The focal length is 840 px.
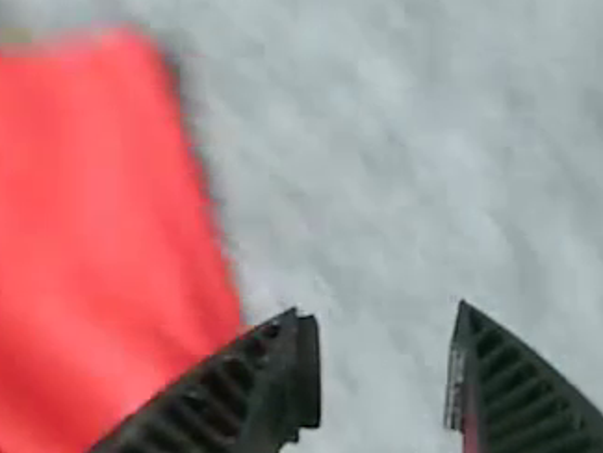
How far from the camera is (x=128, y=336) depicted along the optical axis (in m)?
0.233

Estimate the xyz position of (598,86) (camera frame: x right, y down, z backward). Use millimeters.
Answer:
(76, -36, -209)

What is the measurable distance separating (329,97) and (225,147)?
1.22 inches

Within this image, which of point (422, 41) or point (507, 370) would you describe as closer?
point (507, 370)

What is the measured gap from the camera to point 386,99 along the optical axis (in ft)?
0.716

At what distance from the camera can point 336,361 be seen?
0.229 metres

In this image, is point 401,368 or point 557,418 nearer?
point 557,418

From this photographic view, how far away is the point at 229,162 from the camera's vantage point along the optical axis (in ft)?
0.748

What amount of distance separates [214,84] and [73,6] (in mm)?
43

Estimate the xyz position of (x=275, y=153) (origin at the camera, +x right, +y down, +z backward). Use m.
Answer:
(-0.007, -0.020, -0.225)

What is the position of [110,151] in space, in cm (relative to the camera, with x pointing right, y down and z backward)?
(-5.0, -2.0, -22.9)

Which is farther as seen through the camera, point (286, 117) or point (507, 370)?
point (286, 117)

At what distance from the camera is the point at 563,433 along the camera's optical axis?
0.100 meters

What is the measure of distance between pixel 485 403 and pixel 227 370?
0.036 meters

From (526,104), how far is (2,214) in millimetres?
143

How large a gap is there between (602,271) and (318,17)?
3.92 inches

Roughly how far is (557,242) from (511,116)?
0.035 metres

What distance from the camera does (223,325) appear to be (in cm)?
23.0

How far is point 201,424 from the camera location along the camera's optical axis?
106mm

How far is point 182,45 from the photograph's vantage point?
0.743 ft

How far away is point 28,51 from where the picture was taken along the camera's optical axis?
0.233m
